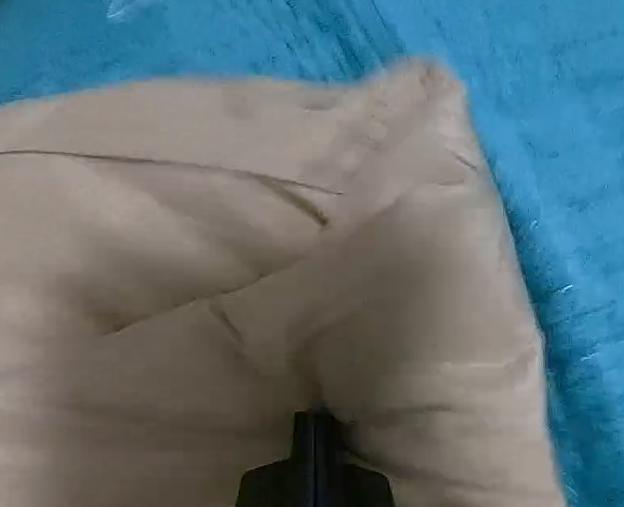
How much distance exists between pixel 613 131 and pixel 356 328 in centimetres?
10.0

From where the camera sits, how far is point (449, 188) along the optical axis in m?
0.11

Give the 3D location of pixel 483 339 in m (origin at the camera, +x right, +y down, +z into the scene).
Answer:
(0.037, 0.018, 0.100)

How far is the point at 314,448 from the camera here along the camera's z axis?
98 mm

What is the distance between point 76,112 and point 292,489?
0.13 m

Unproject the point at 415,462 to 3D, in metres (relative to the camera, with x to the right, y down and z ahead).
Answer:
(0.023, 0.045, 0.097)

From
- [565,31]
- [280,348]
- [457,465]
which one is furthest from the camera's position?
[565,31]

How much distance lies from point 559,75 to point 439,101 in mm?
54

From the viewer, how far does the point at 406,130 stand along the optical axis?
11.8 cm

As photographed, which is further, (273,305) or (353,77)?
(353,77)

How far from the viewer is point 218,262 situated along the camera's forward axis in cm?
12.4

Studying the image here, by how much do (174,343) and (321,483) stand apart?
54 millimetres

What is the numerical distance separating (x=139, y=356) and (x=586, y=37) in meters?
0.17

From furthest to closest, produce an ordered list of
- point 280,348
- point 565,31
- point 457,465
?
1. point 565,31
2. point 280,348
3. point 457,465

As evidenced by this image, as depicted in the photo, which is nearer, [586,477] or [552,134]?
[586,477]

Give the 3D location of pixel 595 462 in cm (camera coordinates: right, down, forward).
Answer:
(7.1, 5.0, 9.9)

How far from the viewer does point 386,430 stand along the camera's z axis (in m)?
0.10

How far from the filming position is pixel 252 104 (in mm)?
135

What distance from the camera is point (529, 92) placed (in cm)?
13.6

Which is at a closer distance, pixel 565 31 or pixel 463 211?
pixel 463 211

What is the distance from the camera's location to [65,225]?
0.13m

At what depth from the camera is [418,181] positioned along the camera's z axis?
11.0 cm

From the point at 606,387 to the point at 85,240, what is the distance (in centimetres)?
14.6
